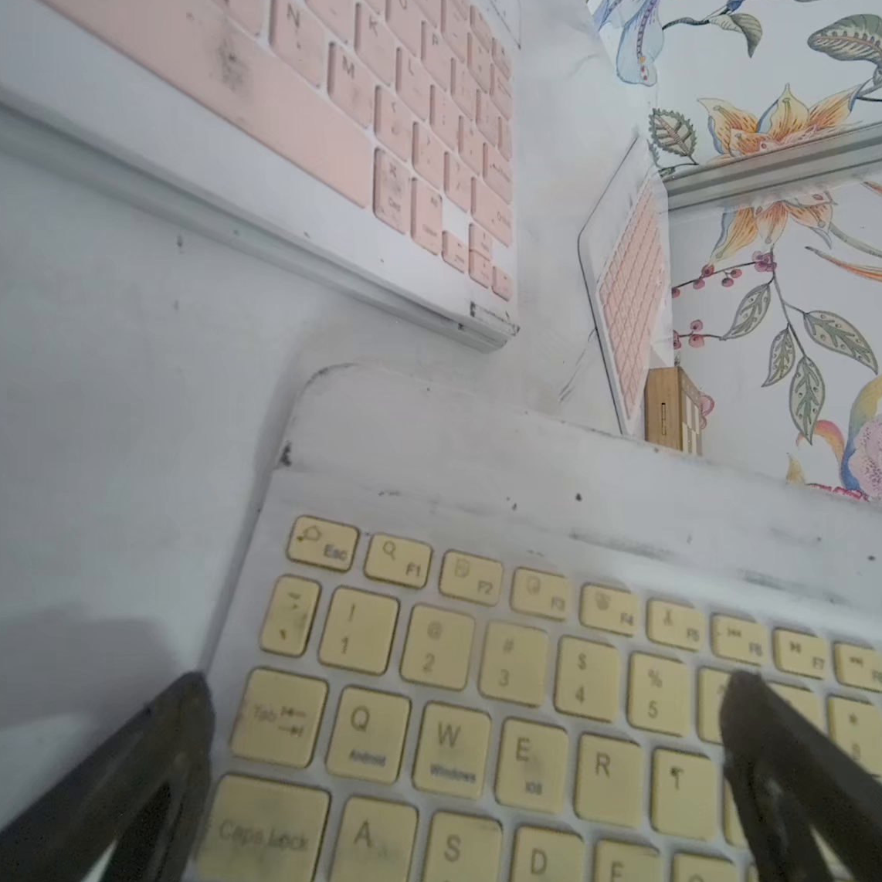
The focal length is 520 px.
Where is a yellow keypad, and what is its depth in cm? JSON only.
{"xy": [324, 542], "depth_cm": 10.7}
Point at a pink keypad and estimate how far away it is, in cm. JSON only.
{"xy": [299, 37], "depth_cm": 11.6}
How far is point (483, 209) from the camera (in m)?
0.186
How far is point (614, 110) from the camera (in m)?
0.407
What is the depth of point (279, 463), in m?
0.112
